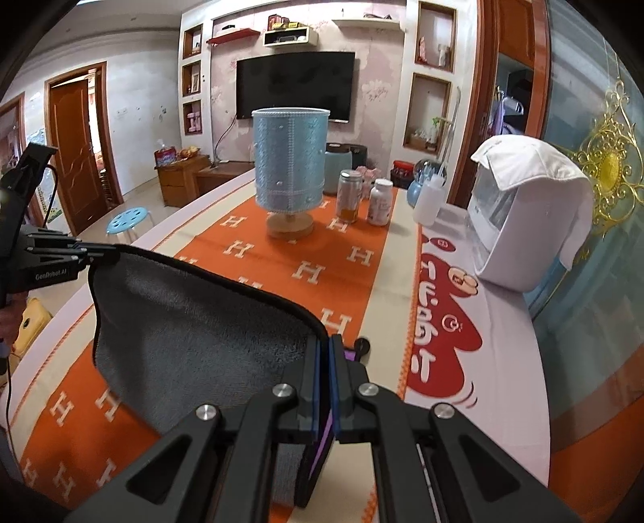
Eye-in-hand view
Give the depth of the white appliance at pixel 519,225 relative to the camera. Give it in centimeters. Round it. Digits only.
31
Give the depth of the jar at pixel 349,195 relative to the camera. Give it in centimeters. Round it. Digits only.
51
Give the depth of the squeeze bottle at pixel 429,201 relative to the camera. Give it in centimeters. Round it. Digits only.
54
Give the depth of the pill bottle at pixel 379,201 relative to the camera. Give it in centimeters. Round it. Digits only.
51
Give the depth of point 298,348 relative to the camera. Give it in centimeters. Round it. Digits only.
14
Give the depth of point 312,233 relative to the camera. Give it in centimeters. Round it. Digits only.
50
